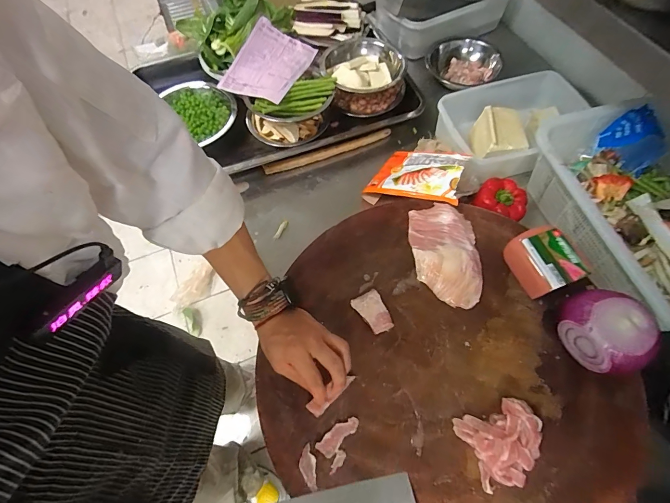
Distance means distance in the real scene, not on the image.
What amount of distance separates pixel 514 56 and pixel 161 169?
97.5 cm

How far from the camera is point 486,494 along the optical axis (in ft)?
1.271

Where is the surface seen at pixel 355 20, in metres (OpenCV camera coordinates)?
(0.045, -0.495, 0.733)

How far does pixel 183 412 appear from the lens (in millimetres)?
521

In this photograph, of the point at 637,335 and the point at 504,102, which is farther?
the point at 504,102

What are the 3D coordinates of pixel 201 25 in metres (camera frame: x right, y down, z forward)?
(-0.294, -0.497, 0.751)

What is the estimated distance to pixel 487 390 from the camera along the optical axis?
433 mm

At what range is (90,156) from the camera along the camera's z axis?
0.246 metres

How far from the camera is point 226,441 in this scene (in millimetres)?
1111

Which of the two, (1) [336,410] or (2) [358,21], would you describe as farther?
(2) [358,21]

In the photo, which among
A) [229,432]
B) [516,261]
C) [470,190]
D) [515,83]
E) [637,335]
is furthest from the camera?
[229,432]

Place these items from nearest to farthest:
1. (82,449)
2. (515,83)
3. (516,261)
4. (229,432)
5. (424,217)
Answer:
(82,449) < (516,261) < (424,217) < (515,83) < (229,432)

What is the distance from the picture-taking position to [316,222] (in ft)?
2.181

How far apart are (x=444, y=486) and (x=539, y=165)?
50.8 cm

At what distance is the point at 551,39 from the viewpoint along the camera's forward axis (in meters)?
0.825

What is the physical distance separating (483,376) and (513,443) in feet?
0.260

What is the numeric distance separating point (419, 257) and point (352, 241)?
10.6cm

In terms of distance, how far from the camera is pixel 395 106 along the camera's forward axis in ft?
2.372

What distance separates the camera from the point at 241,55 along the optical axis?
662mm

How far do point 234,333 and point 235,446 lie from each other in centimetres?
39.2

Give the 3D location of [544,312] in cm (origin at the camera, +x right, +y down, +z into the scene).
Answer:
(28.4, 8.3, 46.1)

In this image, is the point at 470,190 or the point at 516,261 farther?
the point at 470,190

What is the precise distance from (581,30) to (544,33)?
40.0 centimetres
